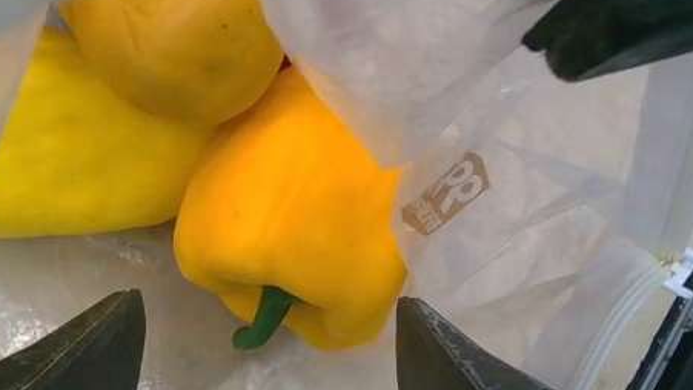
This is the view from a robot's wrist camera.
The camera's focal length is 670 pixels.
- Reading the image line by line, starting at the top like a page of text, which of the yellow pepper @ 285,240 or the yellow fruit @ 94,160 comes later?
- the yellow pepper
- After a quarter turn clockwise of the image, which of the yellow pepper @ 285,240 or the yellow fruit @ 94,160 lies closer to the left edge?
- the yellow pepper
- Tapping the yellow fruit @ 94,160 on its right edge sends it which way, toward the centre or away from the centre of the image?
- away from the centre
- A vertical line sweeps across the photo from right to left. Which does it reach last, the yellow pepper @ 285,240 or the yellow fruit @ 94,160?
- the yellow fruit
